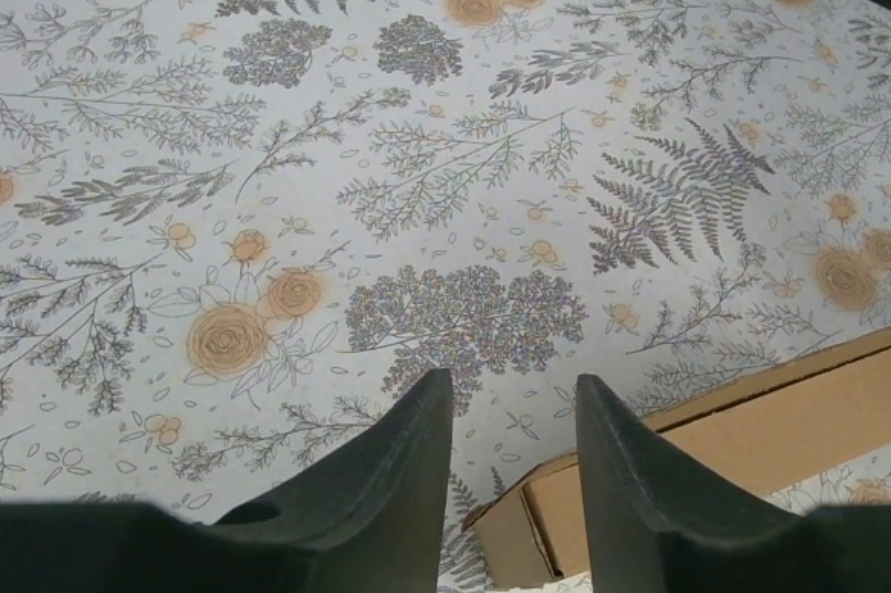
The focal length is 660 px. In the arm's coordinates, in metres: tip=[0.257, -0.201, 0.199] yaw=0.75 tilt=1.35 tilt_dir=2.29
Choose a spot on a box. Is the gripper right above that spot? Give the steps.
Box: pixel (806, 414)
Where the gripper would land: (464, 520)
Gap right in the image ≈ 0.106 m
Gap up in the image ≈ 0.017 m
Image right, in the arm's axes = (cos(yaw), sin(yaw)) = (cos(0.75), sin(0.75)) = (0.732, 0.682)
Image up, in the arm's axes = (-sin(yaw), cos(yaw)) = (-0.682, 0.732)
Move = gap right × image right + gap up × image up = 0.106 × (0.732, 0.682) + 0.017 × (-0.682, 0.732) = (0.066, 0.085) m
Goal = tip + move = (0.257, -0.201) + (0.066, 0.085) = (0.323, -0.116) m
Length of the move = √(0.066² + 0.085²) = 0.108 m
Lined up (within 0.02 m)? 0.108 ≥ 0.02, so no
